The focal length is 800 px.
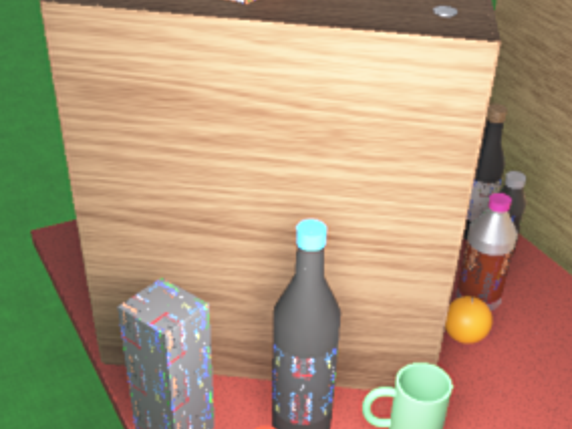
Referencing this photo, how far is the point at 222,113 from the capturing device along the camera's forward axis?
2.763 feet

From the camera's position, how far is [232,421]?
3.262 feet

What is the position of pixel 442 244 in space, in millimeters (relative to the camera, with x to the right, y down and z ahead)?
(177, 34, 898)

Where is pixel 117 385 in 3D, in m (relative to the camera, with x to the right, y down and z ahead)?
(-0.219, 0.224, 1.043)

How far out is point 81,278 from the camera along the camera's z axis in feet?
4.011

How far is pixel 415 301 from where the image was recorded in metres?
0.949

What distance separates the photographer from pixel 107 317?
102.6 centimetres

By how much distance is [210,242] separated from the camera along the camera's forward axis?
3.078ft

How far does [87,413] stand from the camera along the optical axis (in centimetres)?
191.6

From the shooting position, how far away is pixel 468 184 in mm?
851

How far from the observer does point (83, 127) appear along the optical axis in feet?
2.865

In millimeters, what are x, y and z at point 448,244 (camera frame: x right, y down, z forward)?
(184, 34, 897)
